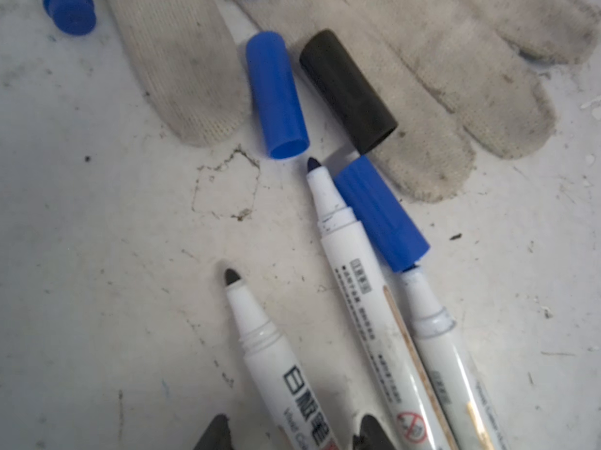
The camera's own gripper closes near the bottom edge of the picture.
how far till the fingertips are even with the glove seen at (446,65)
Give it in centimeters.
Around 6.6 cm to go.
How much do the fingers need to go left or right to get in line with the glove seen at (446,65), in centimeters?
Best guess: 5.3 cm right.
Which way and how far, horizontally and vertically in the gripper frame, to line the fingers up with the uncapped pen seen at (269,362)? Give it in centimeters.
Move 0.7 cm left and 2.1 cm up.
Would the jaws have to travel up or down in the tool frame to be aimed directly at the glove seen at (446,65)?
You'd move up.
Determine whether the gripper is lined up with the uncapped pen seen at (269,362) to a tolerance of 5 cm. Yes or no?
Yes
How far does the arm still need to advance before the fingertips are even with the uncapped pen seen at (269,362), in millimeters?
7 mm forward.
